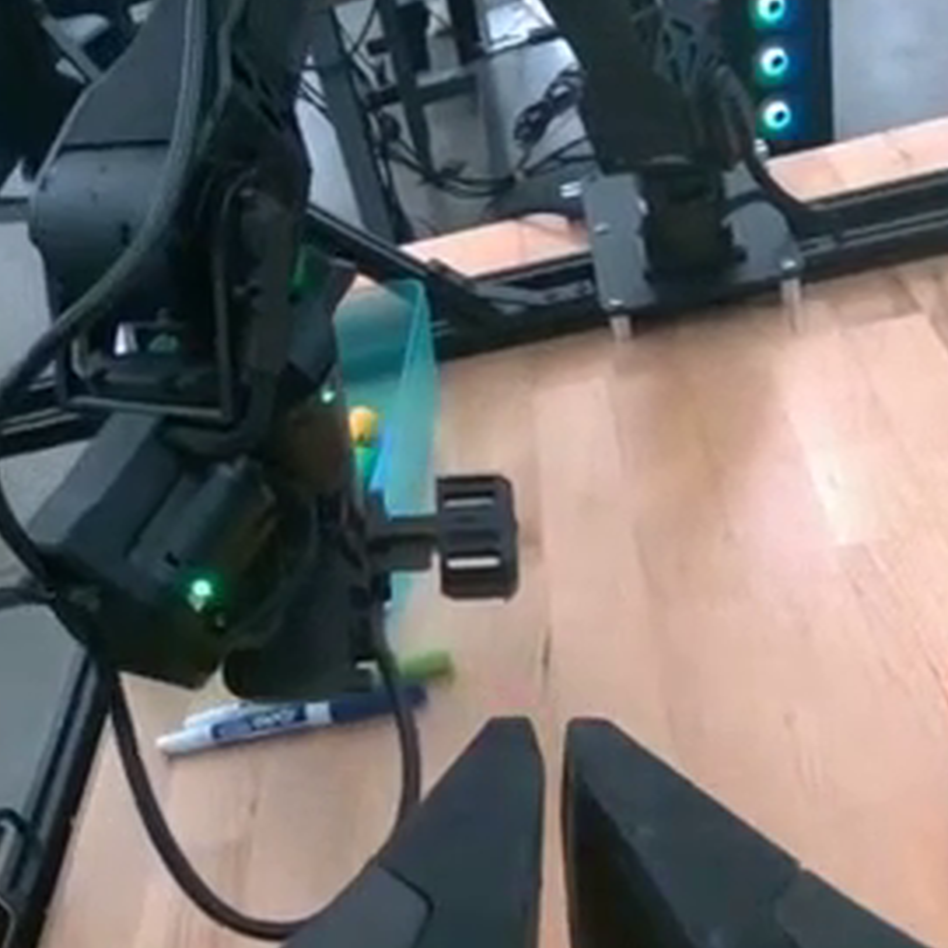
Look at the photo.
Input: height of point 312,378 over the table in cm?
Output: 20.0 centimetres
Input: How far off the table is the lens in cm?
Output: 38.9 centimetres
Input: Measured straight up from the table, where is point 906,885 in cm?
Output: 0.0 centimetres
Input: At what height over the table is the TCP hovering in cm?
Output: 30.1 centimetres
